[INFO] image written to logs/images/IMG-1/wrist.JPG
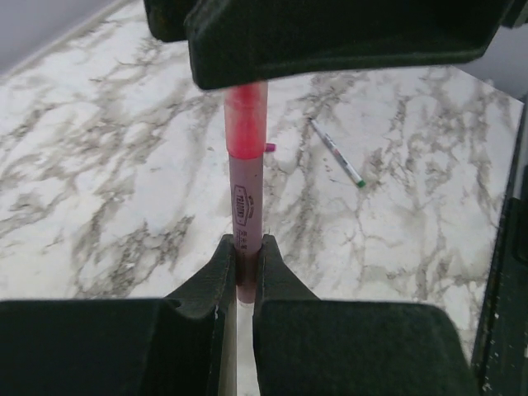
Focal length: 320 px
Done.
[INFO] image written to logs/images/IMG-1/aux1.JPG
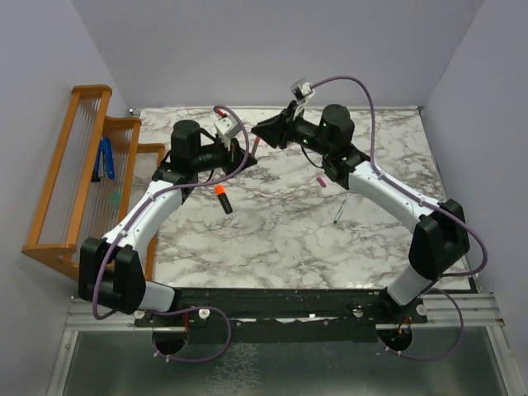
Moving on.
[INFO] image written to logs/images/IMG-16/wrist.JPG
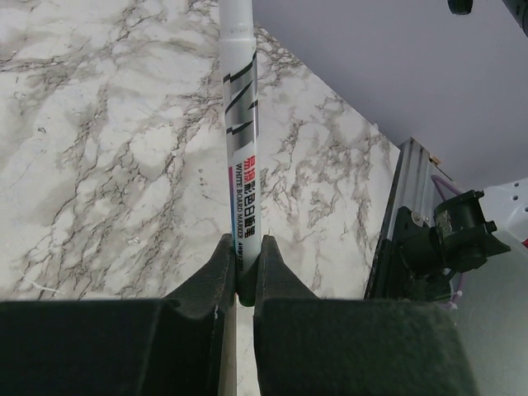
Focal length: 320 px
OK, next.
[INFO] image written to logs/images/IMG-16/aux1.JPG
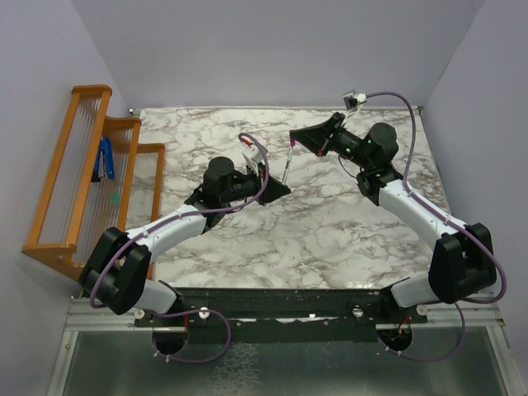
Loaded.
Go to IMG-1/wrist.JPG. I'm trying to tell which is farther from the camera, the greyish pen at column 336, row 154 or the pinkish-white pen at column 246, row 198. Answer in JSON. {"result": "greyish pen"}
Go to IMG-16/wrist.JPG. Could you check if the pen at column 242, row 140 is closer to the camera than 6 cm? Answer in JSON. {"result": false}
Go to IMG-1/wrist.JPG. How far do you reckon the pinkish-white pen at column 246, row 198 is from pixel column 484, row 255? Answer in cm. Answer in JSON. {"result_cm": 47.5}
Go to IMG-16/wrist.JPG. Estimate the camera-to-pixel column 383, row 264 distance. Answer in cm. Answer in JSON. {"result_cm": 48.7}
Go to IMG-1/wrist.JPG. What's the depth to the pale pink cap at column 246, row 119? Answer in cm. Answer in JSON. {"result_cm": 9.3}
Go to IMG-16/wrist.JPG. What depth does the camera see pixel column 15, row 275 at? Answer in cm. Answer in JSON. {"result_cm": 25.9}
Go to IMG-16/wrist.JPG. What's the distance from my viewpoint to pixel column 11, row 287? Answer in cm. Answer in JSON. {"result_cm": 25.4}
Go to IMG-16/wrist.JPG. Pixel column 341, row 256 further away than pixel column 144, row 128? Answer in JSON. {"result": true}
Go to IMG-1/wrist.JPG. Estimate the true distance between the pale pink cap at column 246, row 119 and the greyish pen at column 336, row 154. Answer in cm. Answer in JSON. {"result_cm": 40.6}
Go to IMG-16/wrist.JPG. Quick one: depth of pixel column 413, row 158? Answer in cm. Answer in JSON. {"result_cm": 68.7}
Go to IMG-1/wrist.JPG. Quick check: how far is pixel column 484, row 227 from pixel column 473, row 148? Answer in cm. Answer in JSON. {"result_cm": 15.1}
